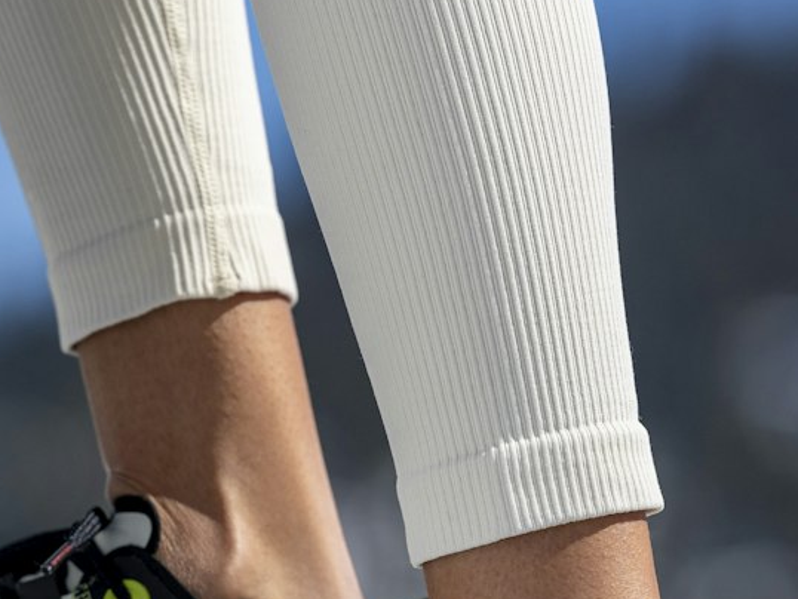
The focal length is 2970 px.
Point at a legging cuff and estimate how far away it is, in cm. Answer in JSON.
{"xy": [530, 488], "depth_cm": 85.4}
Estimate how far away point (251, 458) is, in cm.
109.0
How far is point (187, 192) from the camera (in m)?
1.07
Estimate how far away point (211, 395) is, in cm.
108.6
